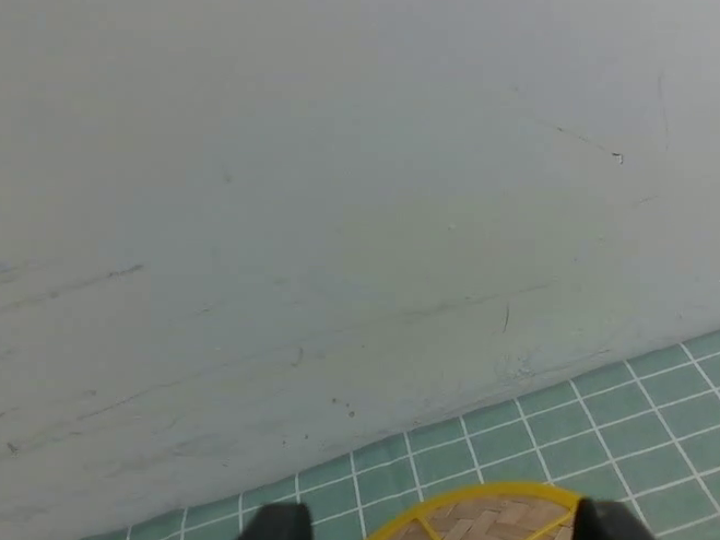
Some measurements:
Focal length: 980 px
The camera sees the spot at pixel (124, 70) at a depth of 64.9 centimetres.
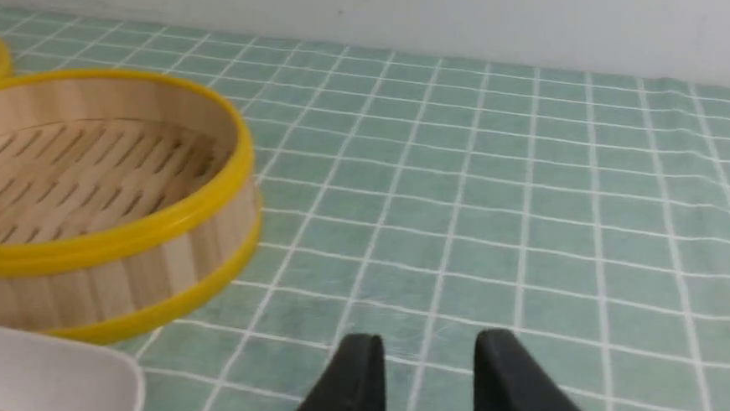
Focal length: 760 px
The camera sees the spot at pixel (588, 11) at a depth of 70.3 centimetres.
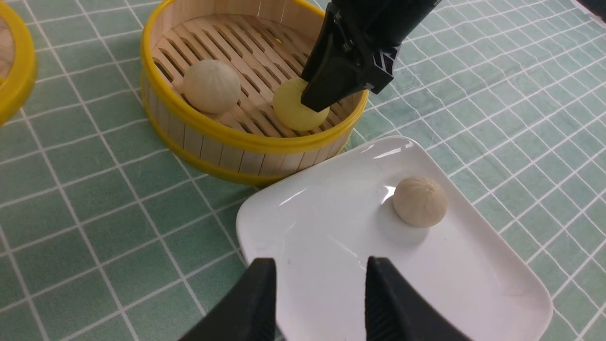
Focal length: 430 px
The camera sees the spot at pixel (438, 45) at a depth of 63.1 centimetres.
